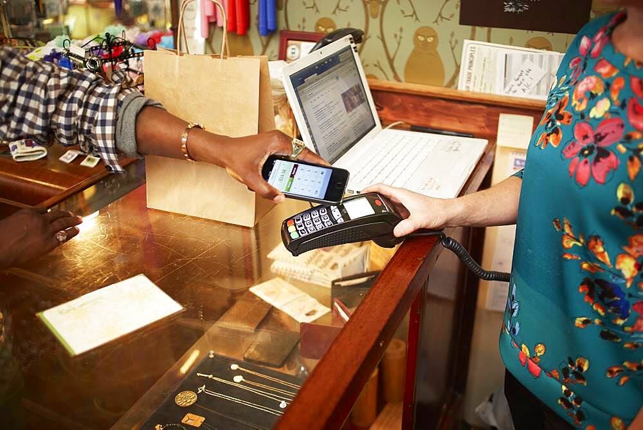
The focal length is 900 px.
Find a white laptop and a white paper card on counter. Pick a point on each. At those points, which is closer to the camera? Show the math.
White laptop: pixel (362, 132), depth ≈ 162.4 cm
White paper card on counter: pixel (108, 314), depth ≈ 114.3 cm
Comparison: 114.3 < 162.4
Answer: white paper card on counter
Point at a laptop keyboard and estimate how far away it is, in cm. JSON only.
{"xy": [395, 159], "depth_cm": 151.0}
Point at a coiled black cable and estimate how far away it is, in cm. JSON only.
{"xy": [466, 257], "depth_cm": 127.8}
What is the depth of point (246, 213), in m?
1.36
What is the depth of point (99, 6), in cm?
190.9
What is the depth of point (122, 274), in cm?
122.2
